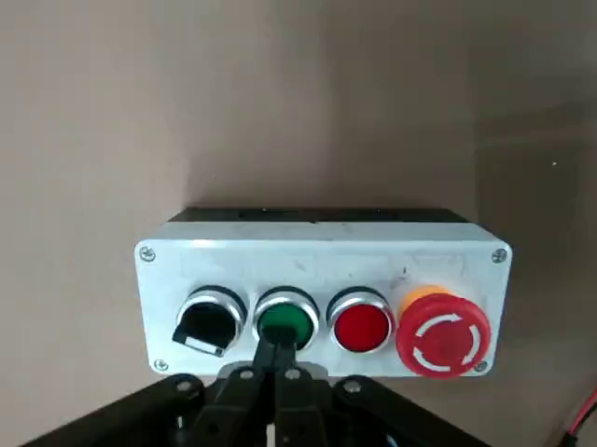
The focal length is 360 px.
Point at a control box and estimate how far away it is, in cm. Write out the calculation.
Pixel: (386, 292)
Edge pixels: (139, 291), (504, 294)
Size in the image = sqrt((504 - 139)^2 + (294 - 291)^2) = 365 px
True size ≈ 16.8 cm
Depth = focal length * true size / size in the image = 360 * 16.8 / 365 = 16.6 cm
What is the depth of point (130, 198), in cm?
22.0
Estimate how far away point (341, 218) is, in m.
0.21
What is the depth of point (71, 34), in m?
0.20
